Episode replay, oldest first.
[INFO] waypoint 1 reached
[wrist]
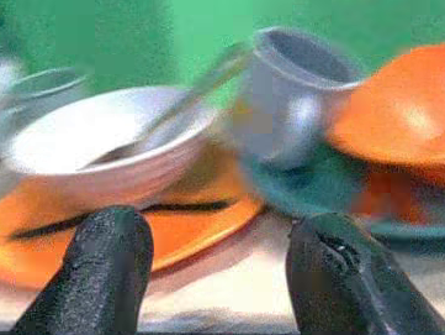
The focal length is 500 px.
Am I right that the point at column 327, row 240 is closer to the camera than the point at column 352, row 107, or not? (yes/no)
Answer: Yes.
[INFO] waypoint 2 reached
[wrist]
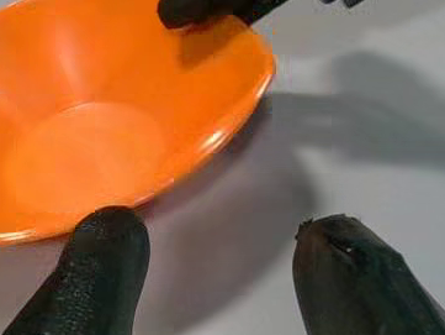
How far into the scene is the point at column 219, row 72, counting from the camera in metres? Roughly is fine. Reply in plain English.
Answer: 0.27 m.
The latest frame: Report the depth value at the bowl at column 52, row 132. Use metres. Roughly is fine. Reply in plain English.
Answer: Approximately 0.30 m.
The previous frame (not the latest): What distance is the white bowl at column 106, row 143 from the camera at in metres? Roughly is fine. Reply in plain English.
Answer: Estimated at 0.43 m.
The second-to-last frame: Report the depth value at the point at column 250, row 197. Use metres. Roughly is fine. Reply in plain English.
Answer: Close to 0.37 m.
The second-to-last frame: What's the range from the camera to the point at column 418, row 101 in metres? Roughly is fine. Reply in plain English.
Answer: The point at column 418, row 101 sits about 0.43 m away.
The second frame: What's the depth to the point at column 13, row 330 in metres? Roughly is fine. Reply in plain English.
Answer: It's about 0.06 m away.
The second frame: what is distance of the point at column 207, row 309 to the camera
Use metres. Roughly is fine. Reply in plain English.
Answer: That's 0.20 m.
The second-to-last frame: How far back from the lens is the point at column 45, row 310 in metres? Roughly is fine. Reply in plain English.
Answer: About 0.06 m.
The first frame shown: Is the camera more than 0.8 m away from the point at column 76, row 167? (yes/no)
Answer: No.
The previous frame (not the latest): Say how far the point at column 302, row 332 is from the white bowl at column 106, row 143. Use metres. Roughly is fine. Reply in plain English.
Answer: Roughly 0.36 m.
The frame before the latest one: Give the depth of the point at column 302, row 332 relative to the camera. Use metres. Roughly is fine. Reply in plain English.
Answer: Somewhere near 0.09 m.
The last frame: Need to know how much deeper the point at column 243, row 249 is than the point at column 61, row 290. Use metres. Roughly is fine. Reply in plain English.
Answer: 0.16 m farther.
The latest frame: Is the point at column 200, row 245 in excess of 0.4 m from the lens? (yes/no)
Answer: No.
